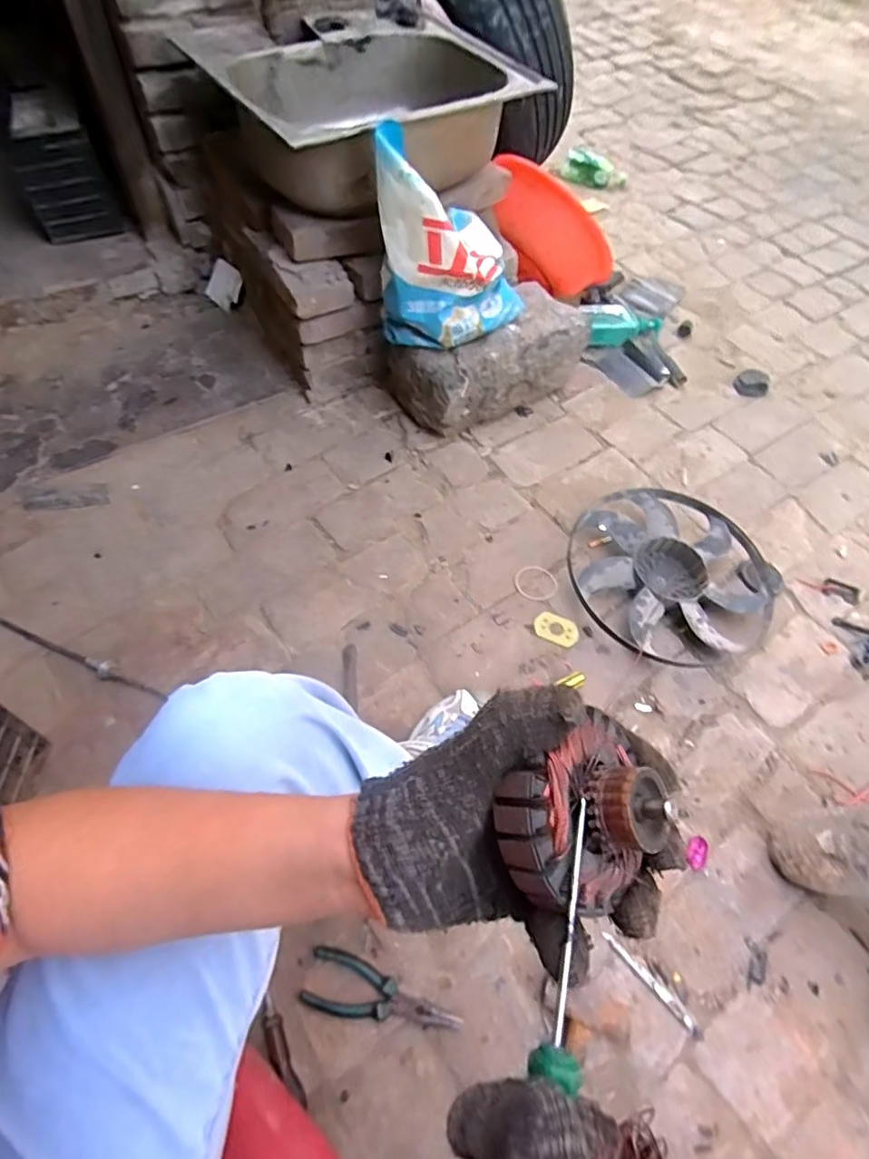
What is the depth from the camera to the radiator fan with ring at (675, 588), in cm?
101.2
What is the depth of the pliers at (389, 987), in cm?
68.4
